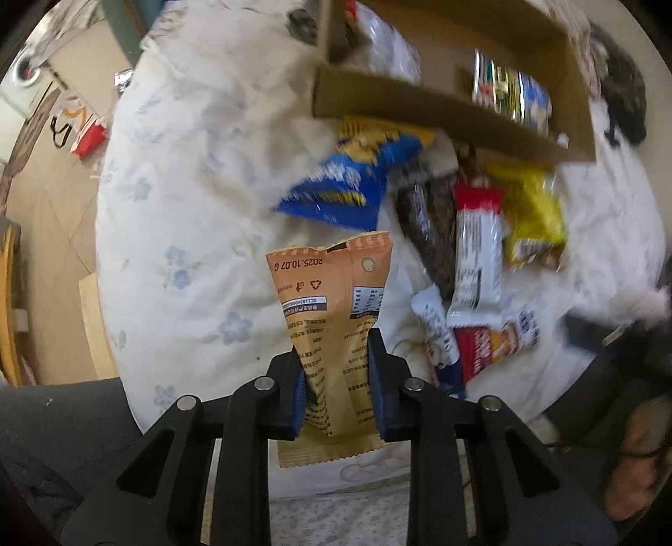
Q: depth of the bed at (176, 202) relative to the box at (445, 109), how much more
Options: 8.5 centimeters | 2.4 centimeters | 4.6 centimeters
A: 2.4 centimeters
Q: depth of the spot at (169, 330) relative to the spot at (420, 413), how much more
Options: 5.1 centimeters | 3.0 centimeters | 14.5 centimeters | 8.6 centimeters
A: 8.6 centimeters
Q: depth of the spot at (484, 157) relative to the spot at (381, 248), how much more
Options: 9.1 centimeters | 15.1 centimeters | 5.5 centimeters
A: 9.1 centimeters
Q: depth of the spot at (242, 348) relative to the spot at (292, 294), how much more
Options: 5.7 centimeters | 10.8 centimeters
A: 5.7 centimeters
